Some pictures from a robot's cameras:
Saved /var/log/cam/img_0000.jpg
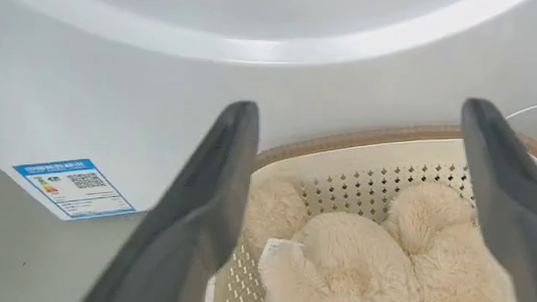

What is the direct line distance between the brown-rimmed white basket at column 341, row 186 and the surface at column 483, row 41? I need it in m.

0.197m.

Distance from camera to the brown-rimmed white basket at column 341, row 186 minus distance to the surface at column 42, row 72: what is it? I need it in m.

0.088m.

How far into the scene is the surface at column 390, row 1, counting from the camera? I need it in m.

0.346m.

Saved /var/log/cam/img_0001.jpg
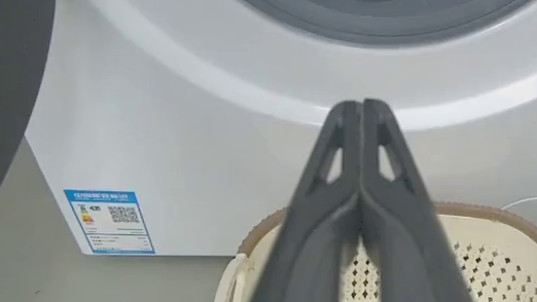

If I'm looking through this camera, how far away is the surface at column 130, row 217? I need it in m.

0.569m.

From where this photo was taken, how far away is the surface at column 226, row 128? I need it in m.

0.461m.

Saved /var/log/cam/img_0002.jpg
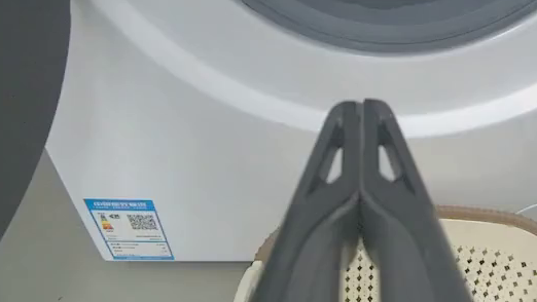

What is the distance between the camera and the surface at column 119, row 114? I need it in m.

0.462m.

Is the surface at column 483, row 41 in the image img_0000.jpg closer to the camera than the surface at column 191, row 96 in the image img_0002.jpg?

Yes.

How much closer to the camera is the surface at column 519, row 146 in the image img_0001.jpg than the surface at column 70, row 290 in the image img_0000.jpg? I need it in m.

0.153m.

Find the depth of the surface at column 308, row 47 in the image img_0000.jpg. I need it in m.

0.378m.

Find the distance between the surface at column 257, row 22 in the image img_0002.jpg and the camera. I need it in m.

0.400m.

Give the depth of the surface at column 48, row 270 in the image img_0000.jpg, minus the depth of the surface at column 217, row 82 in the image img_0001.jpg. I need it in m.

0.169m.

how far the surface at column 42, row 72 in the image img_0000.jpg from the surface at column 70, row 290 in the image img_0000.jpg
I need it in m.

0.282m.

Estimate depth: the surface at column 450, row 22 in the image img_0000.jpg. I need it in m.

0.346m.

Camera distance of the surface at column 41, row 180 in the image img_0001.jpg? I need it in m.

0.746m.

